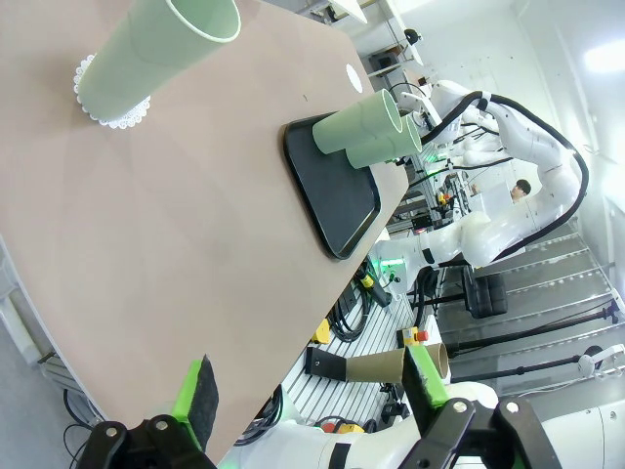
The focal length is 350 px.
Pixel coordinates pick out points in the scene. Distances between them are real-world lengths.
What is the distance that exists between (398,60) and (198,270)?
14.639 ft

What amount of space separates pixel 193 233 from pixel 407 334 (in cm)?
98.7

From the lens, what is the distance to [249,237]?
17.80 inches

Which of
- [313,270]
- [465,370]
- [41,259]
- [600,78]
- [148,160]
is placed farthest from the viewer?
[465,370]

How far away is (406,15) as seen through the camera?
370.4 cm

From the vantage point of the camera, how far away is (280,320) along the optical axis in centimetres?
46.5

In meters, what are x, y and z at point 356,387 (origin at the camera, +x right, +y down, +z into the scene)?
(0.116, 0.389, 0.866)

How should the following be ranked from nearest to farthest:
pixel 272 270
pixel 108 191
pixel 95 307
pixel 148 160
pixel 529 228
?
pixel 95 307 → pixel 108 191 → pixel 148 160 → pixel 272 270 → pixel 529 228

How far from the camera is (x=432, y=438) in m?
0.08

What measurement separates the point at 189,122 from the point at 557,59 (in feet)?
14.63

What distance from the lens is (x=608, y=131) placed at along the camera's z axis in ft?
8.57

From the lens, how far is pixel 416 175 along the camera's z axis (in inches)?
100.69

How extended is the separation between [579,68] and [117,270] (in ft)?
14.14

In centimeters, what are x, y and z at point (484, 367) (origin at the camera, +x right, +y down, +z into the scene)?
(187.3, 141.1, 337.2)

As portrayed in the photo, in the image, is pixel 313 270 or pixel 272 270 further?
pixel 313 270

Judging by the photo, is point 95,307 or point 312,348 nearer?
point 95,307

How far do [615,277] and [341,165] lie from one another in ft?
14.10

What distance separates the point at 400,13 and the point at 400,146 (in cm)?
370.6

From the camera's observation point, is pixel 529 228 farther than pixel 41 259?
Yes

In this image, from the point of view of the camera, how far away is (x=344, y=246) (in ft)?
2.19

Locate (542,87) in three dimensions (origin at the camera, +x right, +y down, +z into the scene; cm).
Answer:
(306.8, -200.7, 373.2)

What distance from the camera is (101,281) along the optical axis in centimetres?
27.0

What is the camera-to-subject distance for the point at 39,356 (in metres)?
0.84
